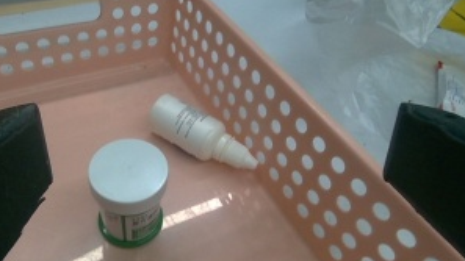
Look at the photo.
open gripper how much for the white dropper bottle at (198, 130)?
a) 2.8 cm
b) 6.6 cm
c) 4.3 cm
a
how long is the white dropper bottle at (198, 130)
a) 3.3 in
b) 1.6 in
a
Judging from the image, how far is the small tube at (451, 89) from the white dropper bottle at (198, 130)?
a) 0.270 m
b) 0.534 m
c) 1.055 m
a
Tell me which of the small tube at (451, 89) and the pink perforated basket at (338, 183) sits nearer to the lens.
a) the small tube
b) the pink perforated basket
b
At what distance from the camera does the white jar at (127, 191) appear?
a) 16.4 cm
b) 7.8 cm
a
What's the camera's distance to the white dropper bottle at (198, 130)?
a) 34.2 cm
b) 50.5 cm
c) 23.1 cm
c
